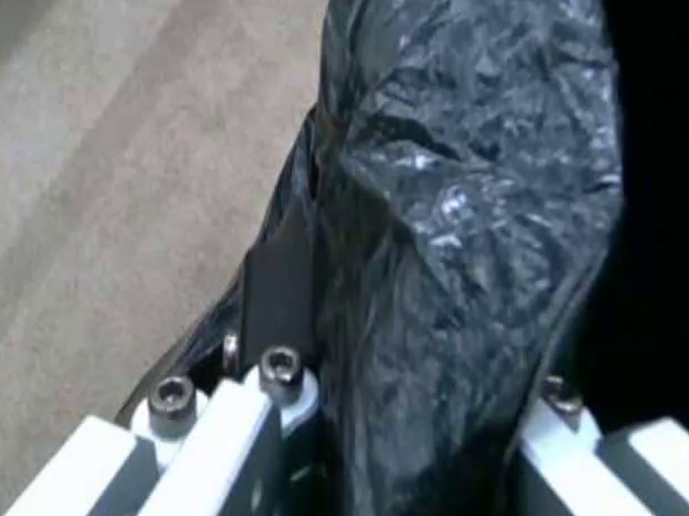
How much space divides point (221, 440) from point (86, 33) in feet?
2.071

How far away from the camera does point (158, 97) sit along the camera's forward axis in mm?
578

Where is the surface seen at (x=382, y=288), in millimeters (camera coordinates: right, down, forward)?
(6, 4, 88)

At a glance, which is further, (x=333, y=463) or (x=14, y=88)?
(x=14, y=88)

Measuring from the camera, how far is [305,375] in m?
0.105

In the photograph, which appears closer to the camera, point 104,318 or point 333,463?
point 333,463

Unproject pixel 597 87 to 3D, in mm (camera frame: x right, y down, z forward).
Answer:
(41, -21, 94)

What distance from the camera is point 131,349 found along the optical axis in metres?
0.449

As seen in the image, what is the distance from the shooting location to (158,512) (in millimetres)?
72

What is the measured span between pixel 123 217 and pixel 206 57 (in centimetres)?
19.2

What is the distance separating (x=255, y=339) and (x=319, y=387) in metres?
0.016

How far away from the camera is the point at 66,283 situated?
0.464m

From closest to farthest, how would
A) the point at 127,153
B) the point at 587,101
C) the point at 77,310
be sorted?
1. the point at 587,101
2. the point at 77,310
3. the point at 127,153

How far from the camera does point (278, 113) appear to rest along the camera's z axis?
1.955ft

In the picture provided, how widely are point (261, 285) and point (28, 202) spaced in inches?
18.58

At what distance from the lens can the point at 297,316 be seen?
0.115 m

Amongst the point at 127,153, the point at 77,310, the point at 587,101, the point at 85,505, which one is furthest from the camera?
the point at 127,153

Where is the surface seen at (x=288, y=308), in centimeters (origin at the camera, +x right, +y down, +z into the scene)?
(-1.2, 0.8, 11.6)

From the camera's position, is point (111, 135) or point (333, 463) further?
point (111, 135)

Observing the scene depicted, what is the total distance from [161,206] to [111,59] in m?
0.175

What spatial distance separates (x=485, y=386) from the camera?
8.2cm

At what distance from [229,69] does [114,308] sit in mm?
257

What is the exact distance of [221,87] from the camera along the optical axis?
59.9cm
